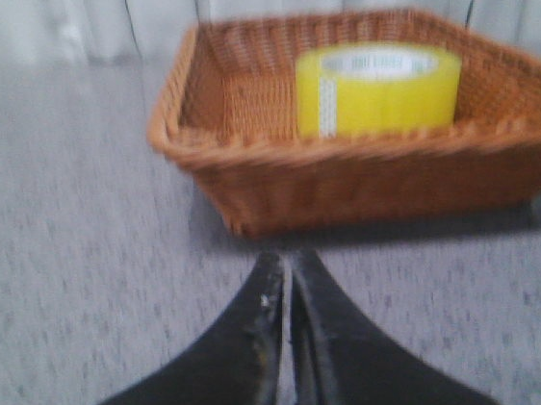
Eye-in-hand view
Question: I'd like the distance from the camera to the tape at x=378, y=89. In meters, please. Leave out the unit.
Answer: 0.27

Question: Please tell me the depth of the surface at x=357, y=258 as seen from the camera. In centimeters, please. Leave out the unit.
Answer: 24

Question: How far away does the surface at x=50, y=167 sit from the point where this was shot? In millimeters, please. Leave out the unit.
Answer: 341

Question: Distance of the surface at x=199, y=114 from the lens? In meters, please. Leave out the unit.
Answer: 0.30

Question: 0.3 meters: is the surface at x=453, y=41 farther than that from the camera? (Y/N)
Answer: Y

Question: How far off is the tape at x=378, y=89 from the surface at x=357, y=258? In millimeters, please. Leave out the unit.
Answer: 103

